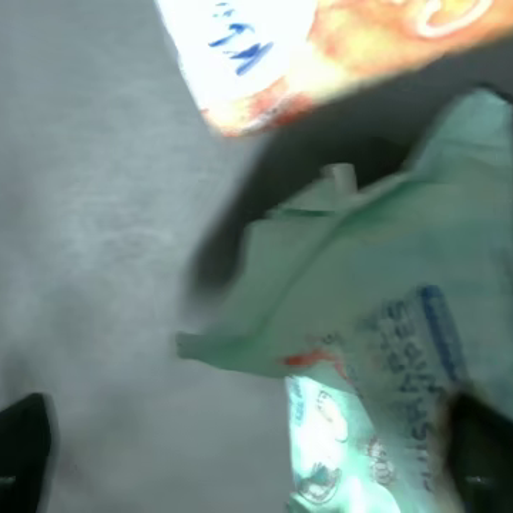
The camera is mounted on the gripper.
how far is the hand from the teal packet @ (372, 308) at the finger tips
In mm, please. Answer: 35 millimetres.
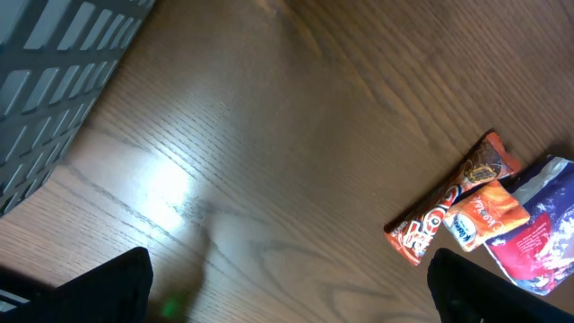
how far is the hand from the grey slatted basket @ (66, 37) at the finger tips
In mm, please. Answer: 145 millimetres.
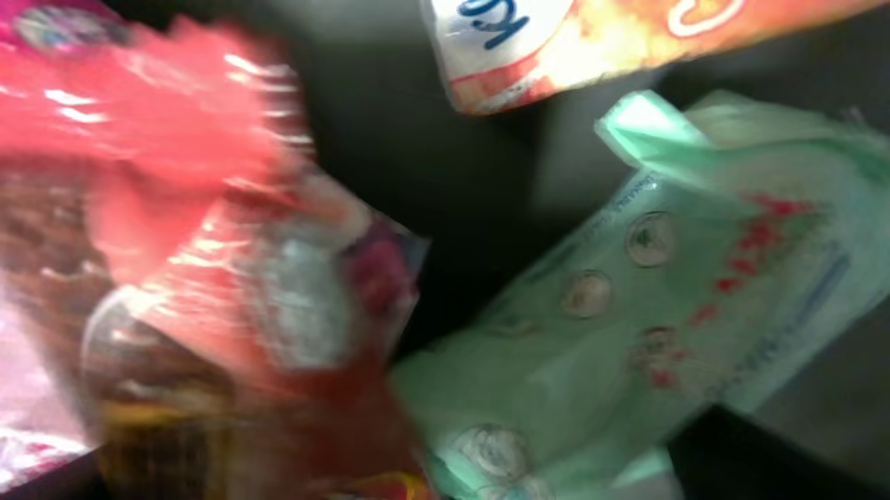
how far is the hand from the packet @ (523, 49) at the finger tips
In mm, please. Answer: 71 millimetres.
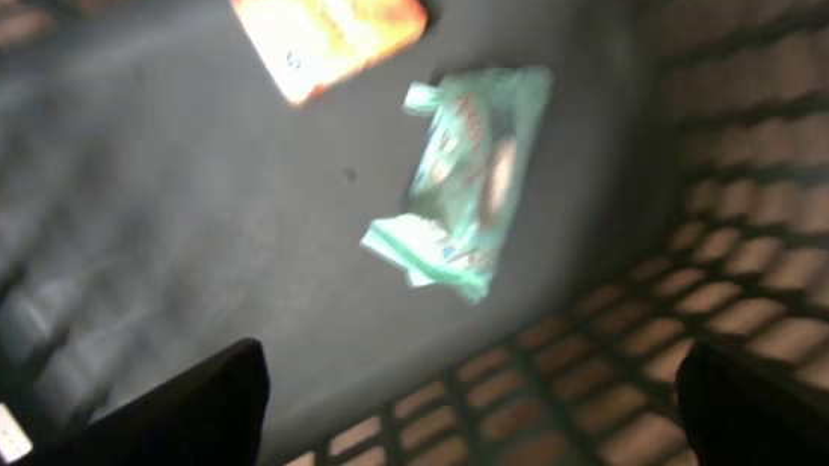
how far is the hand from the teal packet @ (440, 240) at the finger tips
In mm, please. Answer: 179 millimetres.
